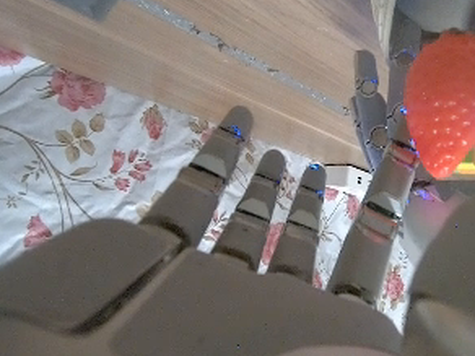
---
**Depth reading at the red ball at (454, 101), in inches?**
approx. 4.6 inches

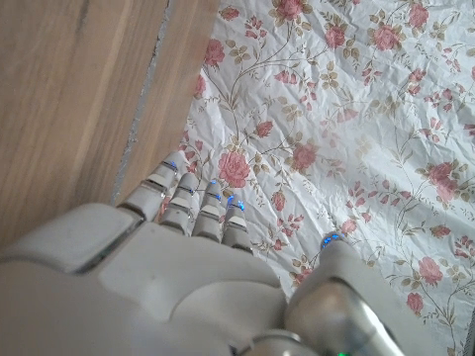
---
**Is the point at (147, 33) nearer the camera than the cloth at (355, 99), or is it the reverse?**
the point at (147, 33)

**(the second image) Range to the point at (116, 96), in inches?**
approx. 8.1 inches

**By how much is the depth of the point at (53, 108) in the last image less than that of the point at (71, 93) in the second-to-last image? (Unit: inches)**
15.8 inches

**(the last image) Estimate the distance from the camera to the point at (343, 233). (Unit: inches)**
approx. 21.4 inches

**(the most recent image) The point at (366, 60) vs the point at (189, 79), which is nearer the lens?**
the point at (189, 79)

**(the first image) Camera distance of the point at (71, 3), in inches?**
approx. 9.1 inches

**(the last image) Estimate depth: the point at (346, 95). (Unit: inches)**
approx. 22.0 inches

